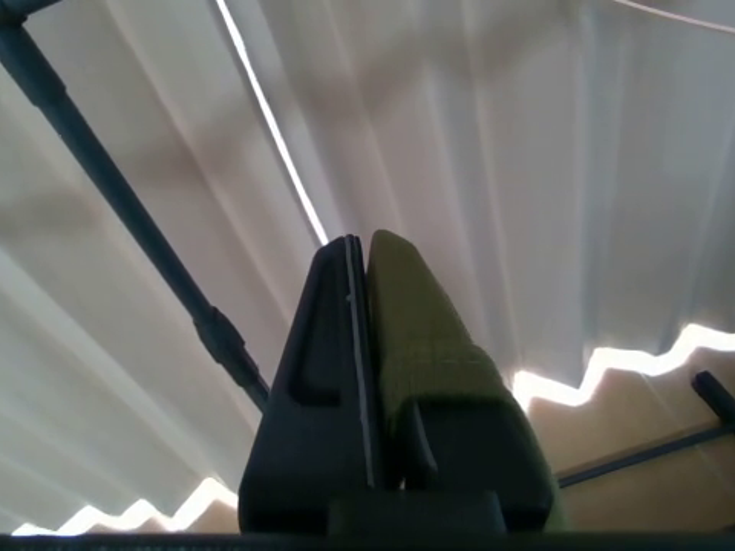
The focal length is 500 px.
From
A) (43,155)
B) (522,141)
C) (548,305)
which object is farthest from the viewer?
(548,305)

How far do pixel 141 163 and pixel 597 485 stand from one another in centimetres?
100.7

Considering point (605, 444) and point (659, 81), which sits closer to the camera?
point (659, 81)

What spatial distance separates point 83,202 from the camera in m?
0.62

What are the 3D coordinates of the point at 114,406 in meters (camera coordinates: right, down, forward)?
(-0.485, 0.250, 0.912)

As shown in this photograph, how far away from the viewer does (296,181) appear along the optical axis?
2.156 ft

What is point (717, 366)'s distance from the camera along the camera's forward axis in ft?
3.59

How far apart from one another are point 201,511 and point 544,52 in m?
1.16

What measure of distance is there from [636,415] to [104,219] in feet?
3.53

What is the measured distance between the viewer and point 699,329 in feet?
3.62

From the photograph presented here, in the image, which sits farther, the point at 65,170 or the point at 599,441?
the point at 599,441

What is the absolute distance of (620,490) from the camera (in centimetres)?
99.9

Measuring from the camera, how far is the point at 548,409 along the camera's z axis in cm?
113.3

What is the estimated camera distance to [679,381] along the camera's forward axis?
1103 millimetres

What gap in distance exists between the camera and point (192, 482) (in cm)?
114.4

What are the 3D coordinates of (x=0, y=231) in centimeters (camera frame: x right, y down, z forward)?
(-48.4, -5.8, 61.5)

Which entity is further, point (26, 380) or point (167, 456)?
point (167, 456)

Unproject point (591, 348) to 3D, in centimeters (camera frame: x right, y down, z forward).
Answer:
(45.3, 14.8, 105.6)

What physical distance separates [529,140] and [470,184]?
96 mm

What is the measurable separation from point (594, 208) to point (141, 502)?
1130 mm

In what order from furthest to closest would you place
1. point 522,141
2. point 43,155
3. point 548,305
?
point 548,305, point 522,141, point 43,155

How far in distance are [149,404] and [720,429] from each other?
1.11m

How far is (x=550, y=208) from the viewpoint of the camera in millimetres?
791
